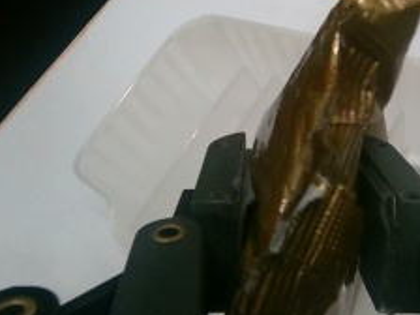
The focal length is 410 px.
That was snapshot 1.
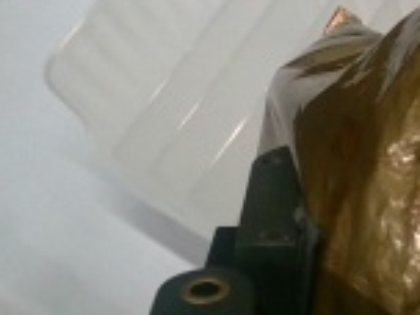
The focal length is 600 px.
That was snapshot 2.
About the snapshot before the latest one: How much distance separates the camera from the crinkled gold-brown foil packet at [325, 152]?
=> 7.3 centimetres, roughly.
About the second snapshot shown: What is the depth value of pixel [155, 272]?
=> About 32.3 centimetres.
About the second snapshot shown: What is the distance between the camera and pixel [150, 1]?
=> Pixel [150, 1] sits about 31.6 centimetres away.
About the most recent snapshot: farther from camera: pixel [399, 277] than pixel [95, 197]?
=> no
